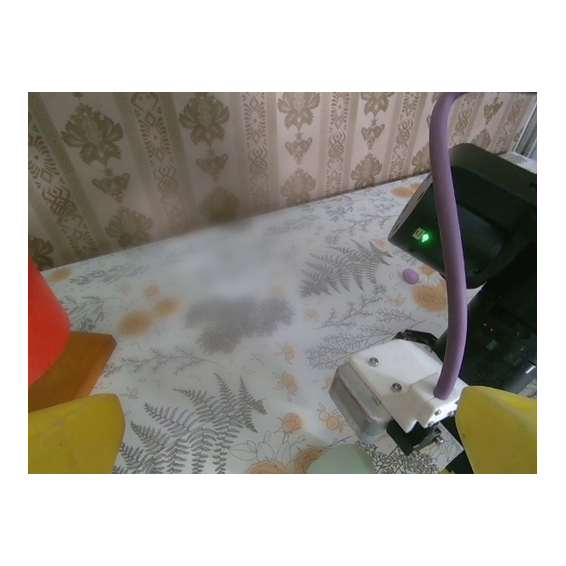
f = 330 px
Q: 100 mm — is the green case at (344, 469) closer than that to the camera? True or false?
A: false
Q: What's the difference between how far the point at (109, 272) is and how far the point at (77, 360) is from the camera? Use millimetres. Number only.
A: 124
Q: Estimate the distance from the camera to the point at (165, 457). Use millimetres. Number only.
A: 290
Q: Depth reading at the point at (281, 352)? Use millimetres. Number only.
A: 367
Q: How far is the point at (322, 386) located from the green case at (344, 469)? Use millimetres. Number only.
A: 85
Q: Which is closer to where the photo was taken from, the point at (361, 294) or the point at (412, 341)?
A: point at (412, 341)
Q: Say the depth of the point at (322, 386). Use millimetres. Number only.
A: 337
